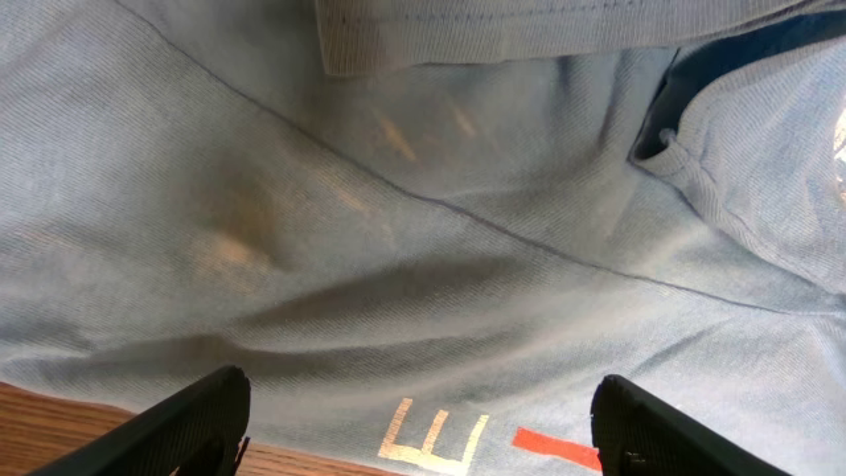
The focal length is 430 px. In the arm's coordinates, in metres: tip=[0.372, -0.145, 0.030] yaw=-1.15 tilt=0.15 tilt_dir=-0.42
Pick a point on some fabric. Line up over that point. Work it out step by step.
Fabric: at (394, 237)
Spot straight below the gripper: (408, 312)
Gap right in the picture ~ -0.004 m
Gap up in the picture ~ 0.024 m
Picture right, in the arm's axes = (cos(yaw), sin(yaw)) = (cos(-1.15), sin(-1.15)) = (0.408, -0.913)
Picture up, in the arm's axes = (-sin(yaw), cos(yaw)) = (0.913, 0.408)
Move = gap right * picture right + gap up * picture up = -0.004 * (0.408, -0.913) + 0.024 * (0.913, 0.408) = (0.020, 0.013) m
Target = tip + move = (0.372, -0.145) + (0.020, 0.013) = (0.392, -0.132) m
Distance to move = sqrt(0.020**2 + 0.013**2) = 0.024 m
Already lined up (within 0.02 m)? 0.024 >= 0.02, so no
